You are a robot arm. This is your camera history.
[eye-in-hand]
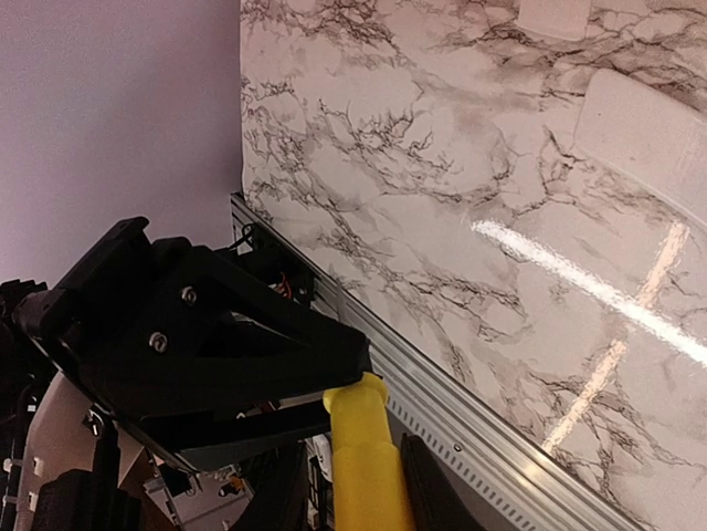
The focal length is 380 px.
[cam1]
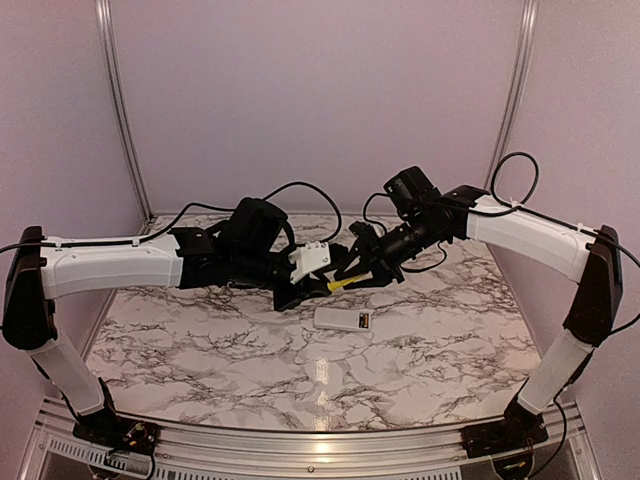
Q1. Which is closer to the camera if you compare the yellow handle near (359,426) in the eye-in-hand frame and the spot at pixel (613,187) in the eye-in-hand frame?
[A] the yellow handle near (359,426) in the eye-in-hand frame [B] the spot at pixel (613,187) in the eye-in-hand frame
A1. [A] the yellow handle near (359,426) in the eye-in-hand frame

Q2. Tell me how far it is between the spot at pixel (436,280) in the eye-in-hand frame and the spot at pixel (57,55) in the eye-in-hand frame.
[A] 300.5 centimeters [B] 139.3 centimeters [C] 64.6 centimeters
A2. [C] 64.6 centimeters

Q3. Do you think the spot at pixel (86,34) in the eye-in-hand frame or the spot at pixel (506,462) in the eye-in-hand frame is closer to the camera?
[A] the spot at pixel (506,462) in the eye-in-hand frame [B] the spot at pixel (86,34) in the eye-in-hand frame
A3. [A] the spot at pixel (506,462) in the eye-in-hand frame

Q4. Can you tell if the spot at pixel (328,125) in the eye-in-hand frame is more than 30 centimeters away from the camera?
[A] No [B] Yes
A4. [B] Yes

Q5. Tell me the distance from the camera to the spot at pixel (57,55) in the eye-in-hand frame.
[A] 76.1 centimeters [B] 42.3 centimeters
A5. [B] 42.3 centimeters

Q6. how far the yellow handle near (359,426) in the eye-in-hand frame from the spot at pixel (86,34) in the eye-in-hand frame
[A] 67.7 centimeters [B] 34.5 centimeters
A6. [A] 67.7 centimeters

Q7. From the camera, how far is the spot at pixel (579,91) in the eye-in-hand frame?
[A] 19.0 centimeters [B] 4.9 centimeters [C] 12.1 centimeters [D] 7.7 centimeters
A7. [A] 19.0 centimeters

